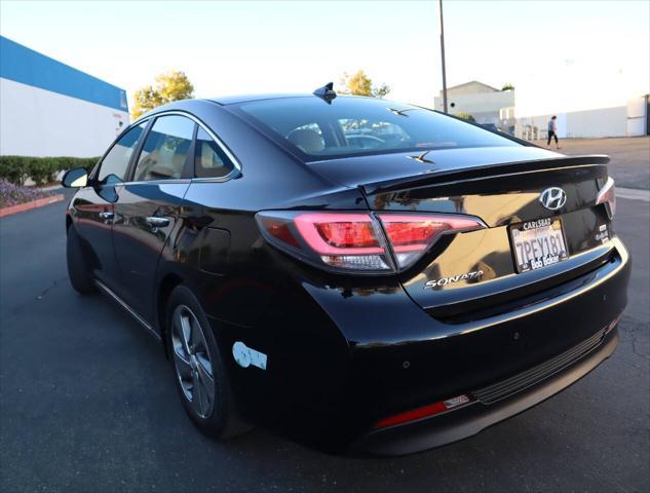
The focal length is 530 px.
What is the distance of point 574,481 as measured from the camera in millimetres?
2105

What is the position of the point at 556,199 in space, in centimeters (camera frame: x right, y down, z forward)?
(88, -18, 202)

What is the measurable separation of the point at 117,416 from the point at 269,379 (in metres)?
1.29

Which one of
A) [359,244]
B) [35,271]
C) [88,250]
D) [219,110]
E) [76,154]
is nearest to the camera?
[359,244]

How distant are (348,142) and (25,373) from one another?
2498 mm

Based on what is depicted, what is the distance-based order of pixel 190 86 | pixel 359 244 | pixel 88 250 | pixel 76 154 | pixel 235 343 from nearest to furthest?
1. pixel 359 244
2. pixel 235 343
3. pixel 88 250
4. pixel 76 154
5. pixel 190 86

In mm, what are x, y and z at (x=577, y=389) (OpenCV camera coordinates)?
(1345, 763, 2836)

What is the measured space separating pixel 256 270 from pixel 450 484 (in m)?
1.16

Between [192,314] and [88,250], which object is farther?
[88,250]

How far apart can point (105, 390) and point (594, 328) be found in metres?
2.56

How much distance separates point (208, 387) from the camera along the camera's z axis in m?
2.37

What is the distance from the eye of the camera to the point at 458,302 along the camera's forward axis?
1744mm

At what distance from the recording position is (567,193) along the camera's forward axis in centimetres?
209

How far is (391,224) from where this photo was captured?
169 cm

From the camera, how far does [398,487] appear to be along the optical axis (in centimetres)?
212

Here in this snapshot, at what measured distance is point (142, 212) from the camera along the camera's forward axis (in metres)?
2.90

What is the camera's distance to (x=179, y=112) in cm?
291

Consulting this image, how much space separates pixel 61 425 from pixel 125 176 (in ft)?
5.09

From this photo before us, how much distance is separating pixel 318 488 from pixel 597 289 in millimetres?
1375

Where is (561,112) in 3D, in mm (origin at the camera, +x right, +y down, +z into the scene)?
(17827, -10115, 40188)

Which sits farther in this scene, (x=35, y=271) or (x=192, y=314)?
(x=35, y=271)

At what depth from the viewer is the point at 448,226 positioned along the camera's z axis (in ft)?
5.67

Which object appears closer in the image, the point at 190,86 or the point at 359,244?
the point at 359,244
